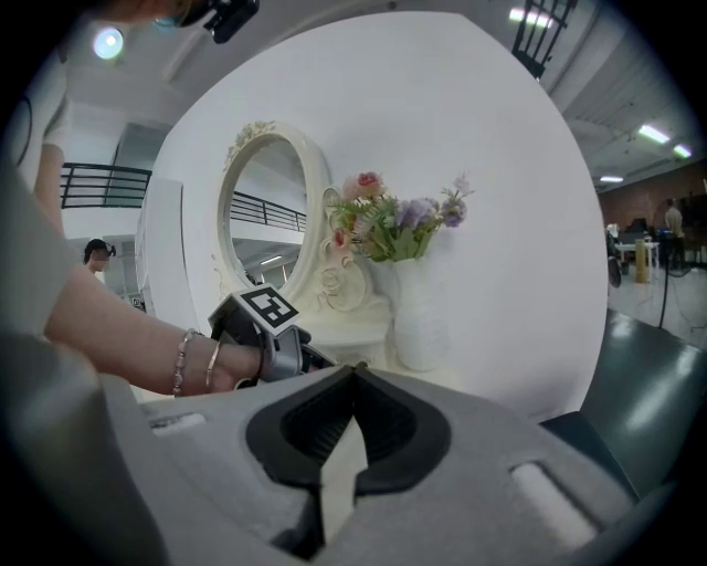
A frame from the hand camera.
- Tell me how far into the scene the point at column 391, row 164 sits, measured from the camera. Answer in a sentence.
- It's 344 mm away.
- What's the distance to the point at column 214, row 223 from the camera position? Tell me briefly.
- Roughly 564 mm.
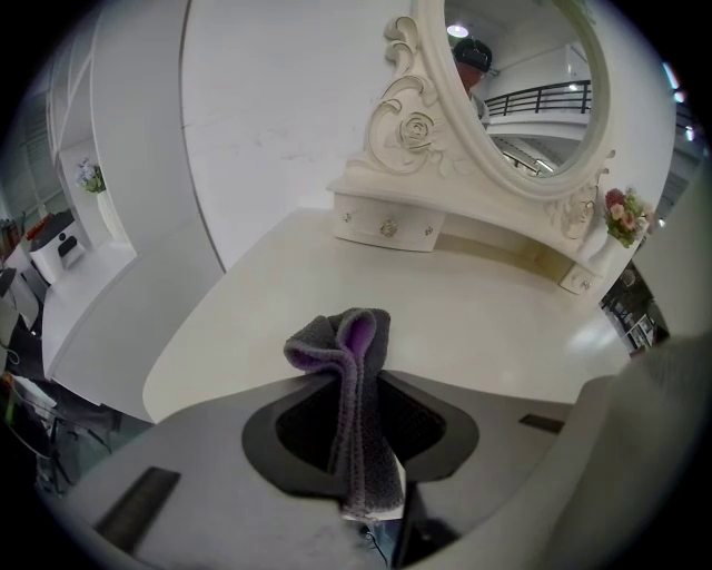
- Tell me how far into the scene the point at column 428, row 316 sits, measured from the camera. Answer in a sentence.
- It's 176 mm away.
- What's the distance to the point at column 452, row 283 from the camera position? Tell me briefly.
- Roughly 222 mm.
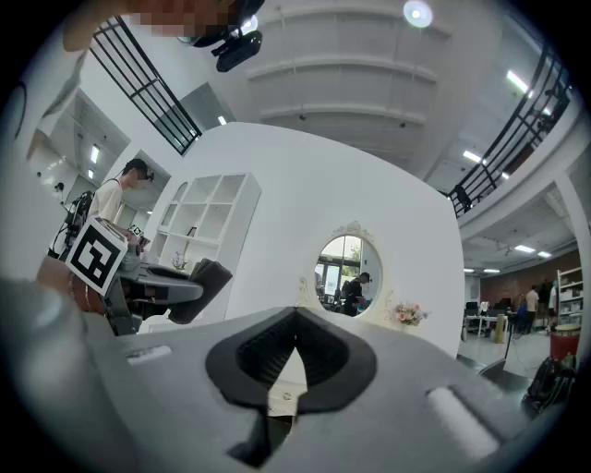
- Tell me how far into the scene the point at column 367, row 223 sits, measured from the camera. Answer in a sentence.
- It's 1005 mm away.
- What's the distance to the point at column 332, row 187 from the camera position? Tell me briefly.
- Roughly 1175 mm.
